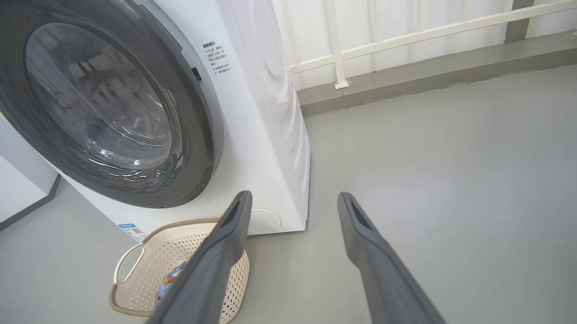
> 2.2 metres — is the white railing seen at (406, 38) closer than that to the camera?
yep
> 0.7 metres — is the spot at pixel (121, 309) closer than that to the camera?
yep
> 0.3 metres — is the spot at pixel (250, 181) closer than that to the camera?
nope
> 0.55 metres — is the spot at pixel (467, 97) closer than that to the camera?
nope
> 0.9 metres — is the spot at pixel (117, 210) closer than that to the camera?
yep
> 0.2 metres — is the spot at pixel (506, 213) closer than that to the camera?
nope
